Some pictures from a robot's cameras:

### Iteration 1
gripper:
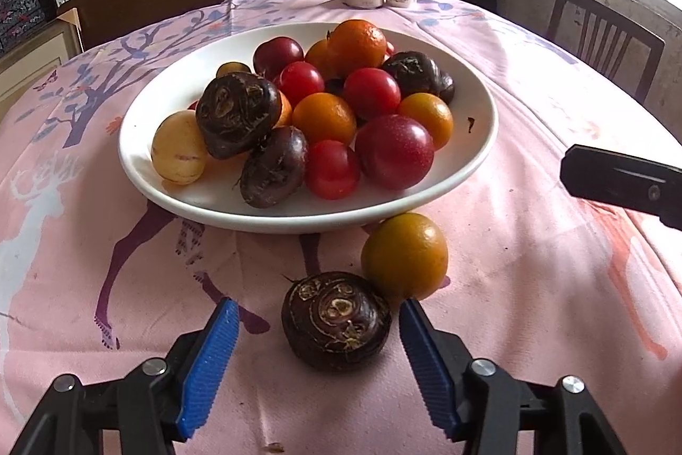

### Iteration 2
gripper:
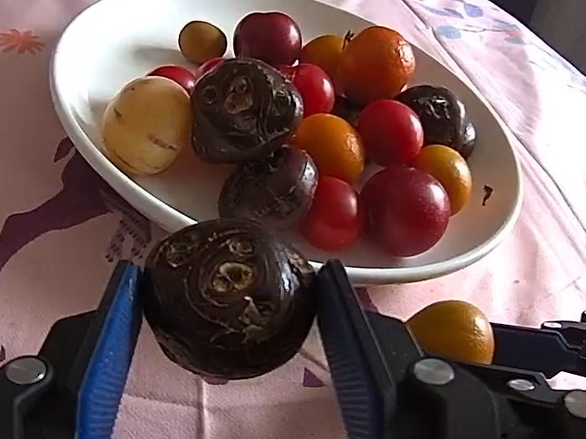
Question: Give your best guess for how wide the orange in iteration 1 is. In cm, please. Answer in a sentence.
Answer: I'd put it at 3.5 cm.

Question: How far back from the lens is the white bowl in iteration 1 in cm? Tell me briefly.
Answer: Roughly 14.2 cm.

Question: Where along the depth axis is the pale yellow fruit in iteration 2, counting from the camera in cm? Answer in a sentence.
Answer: It's roughly 19.8 cm from the lens.

